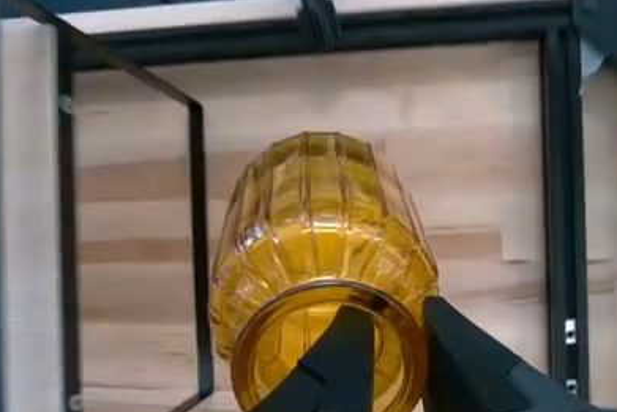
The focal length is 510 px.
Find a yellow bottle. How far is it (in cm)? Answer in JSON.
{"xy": [324, 248], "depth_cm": 10.1}
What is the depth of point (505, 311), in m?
0.330
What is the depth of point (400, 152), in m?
0.343
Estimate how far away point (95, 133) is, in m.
0.375
